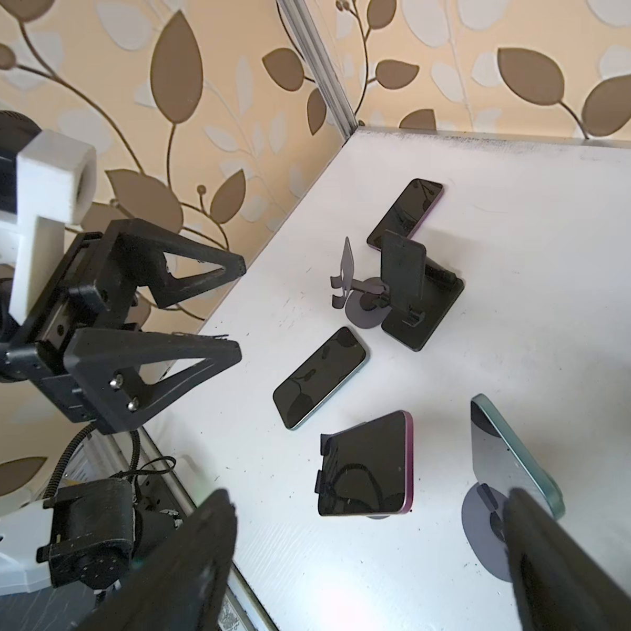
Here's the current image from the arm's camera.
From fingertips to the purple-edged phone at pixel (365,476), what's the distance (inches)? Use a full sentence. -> Right now, the purple-edged phone at pixel (365,476) is 8.8 inches from the gripper tips.
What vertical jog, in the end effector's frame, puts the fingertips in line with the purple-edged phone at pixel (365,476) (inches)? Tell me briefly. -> It's 6.6 inches down in the gripper's frame.
